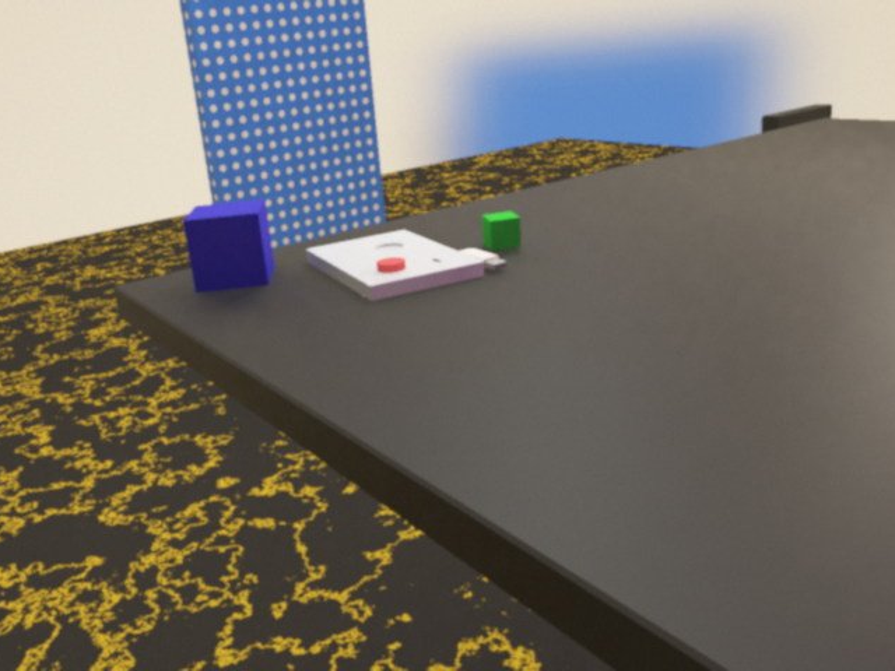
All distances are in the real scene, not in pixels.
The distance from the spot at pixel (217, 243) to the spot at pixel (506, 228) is 9.5 in.
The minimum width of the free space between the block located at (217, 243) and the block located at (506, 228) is 7.3 in.
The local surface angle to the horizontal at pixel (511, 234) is 90 deg.
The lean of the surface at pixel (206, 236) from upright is 0 deg.
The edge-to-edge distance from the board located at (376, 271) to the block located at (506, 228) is 1.7 in.
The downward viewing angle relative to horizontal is 20 deg.
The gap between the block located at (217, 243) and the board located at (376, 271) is 1.2 in.
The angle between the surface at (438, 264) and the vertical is 88 deg.
